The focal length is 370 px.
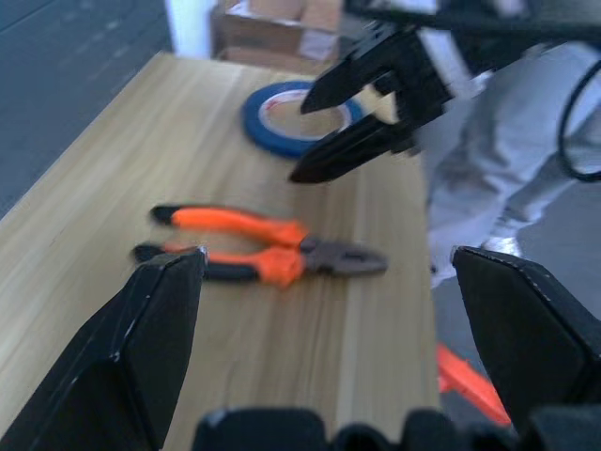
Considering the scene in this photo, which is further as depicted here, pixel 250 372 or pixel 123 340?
pixel 250 372

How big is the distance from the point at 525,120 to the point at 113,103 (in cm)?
60.8

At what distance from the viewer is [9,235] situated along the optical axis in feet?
0.769

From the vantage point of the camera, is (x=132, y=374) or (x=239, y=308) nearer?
(x=132, y=374)

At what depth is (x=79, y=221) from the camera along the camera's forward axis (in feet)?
0.805

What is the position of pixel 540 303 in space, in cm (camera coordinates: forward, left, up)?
(6.9, -4.5, -1.5)

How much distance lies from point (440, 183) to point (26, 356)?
78.0cm

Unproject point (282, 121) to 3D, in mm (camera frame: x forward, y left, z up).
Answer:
(339, 17, 96)

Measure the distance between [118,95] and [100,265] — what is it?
0.620 ft

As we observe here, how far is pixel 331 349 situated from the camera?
0.202 m

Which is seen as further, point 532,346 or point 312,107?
point 312,107

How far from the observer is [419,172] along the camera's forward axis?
12.01 inches

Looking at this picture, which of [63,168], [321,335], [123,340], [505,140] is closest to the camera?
[123,340]

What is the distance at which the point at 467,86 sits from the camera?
0.188 metres

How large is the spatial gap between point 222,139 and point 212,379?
196 millimetres

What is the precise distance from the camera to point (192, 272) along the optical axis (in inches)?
3.72

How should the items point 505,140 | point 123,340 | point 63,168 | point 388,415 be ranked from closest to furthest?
point 123,340, point 388,415, point 63,168, point 505,140

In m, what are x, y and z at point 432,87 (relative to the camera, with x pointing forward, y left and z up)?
(0.193, -0.069, 0.073)

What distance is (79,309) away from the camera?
207 mm

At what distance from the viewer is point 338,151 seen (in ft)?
0.679

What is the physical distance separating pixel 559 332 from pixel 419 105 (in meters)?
0.162

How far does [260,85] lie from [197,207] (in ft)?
0.626

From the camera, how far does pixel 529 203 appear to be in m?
0.902
